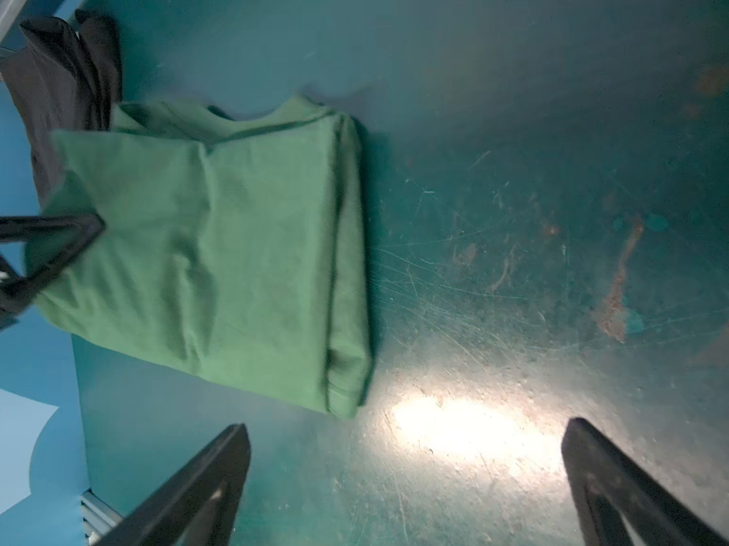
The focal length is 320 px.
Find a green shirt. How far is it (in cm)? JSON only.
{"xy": [215, 284], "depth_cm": 26.5}
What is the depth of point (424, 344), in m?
0.210
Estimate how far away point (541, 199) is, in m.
0.169
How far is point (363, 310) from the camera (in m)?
0.224
